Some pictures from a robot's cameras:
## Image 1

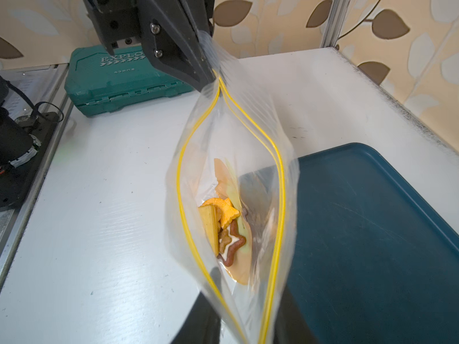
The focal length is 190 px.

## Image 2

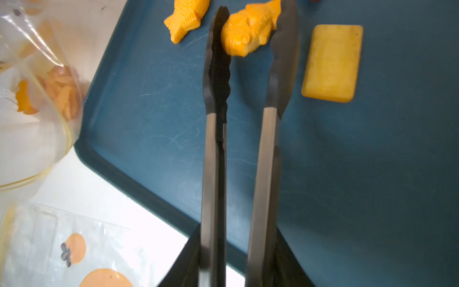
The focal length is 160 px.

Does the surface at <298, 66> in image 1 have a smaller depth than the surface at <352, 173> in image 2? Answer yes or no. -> No.
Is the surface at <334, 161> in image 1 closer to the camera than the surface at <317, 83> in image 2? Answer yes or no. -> No.
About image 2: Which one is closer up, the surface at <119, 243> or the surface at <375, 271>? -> surface at <375, 271>
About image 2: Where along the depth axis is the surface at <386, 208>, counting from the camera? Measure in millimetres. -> 114
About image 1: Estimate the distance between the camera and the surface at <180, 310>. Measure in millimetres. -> 219
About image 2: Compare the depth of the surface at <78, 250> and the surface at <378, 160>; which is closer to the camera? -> surface at <378, 160>
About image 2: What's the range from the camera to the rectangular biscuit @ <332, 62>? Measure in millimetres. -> 123
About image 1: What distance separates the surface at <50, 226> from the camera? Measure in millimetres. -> 285
